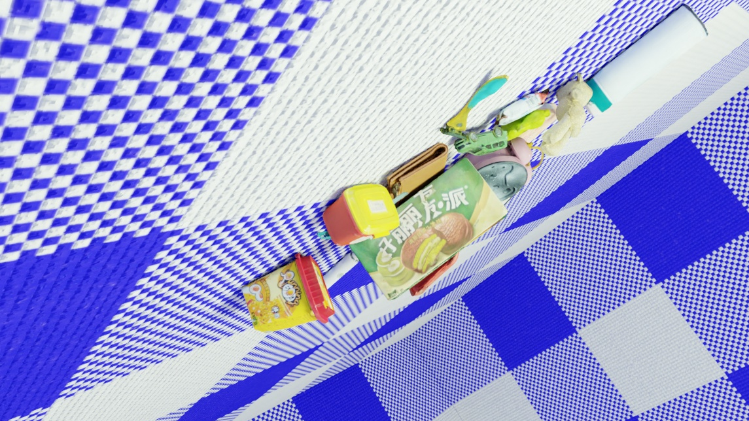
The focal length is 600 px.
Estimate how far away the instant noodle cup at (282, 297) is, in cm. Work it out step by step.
Edge pixels: (247, 309), (325, 283)
Real size across the view ≈ 13.7 cm
Size in the image = √((325 − 247)² + (309 − 283)²) = 82 px
Distance from the camera = focal length × real size / size in the image = 600 × 13.7 / 82 = 100.2 cm
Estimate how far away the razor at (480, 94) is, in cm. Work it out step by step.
Edge pixels: (505, 75), (449, 135)
Real size across the view ≈ 11.2 cm
Size in the image = √((505 − 449)² + (135 − 75)²) = 82 px
Distance from the camera = focal length × real size / size in the image = 600 × 11.2 / 82 = 82.0 cm
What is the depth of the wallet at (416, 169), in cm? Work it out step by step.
Edge pixels: (386, 188), (448, 148)
Real size across the view ≈ 11.7 cm
Size in the image = √((448 − 386)² + (188 − 148)²) = 74 px
Distance from the camera = focal length × real size / size in the image = 600 × 11.7 / 74 = 94.9 cm
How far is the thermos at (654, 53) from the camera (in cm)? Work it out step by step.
Edge pixels: (588, 106), (702, 22)
Real size across the view ≈ 24.6 cm
Size in the image = √((702 − 588)² + (106 − 22)²) = 142 px
Distance from the camera = focal length × real size / size in the image = 600 × 24.6 / 142 = 103.9 cm
